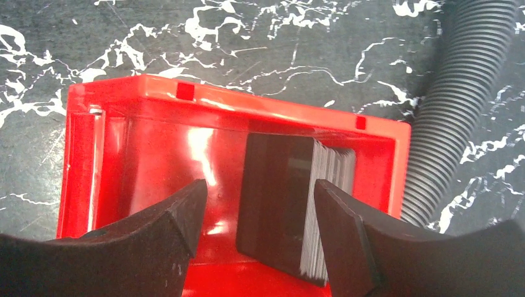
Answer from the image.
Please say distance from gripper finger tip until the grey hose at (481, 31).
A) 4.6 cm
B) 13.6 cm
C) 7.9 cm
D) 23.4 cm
D
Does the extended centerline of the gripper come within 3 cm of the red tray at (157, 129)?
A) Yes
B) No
B
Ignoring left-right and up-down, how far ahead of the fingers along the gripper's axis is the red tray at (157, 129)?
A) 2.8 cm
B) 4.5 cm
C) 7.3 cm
B
